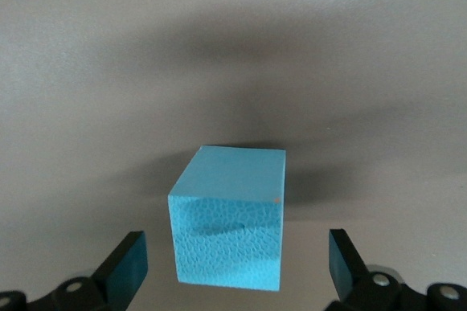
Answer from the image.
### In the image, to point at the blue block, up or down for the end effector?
up

